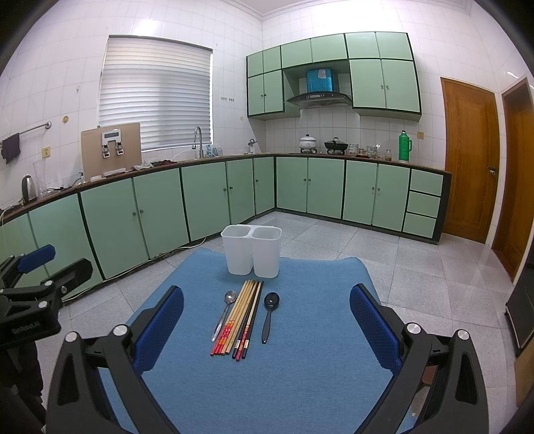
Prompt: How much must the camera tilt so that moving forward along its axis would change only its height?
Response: 72 degrees

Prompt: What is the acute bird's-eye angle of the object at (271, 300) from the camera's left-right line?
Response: 75 degrees

